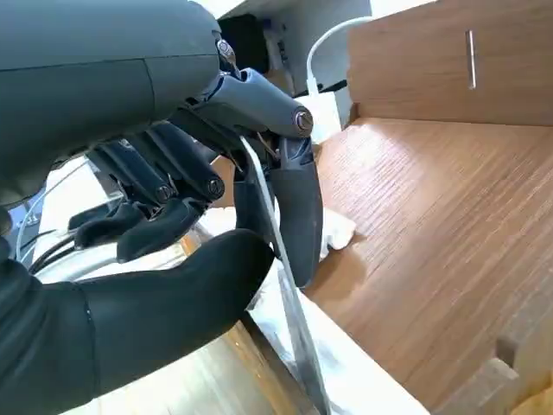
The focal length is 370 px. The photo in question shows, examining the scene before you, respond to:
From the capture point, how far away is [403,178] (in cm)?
21.0

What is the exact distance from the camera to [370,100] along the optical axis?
0.284 m

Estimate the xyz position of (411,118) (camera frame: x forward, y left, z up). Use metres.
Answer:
(0.255, -0.093, 0.061)

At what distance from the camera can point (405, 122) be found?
260 mm

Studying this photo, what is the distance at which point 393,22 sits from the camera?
0.768ft

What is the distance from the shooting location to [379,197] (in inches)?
8.18

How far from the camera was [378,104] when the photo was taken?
28.0cm

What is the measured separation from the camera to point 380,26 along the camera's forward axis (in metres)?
0.243

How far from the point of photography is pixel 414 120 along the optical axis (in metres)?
0.255

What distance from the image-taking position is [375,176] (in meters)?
0.227

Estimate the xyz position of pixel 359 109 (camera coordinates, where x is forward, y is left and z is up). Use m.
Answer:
(0.301, -0.067, 0.079)
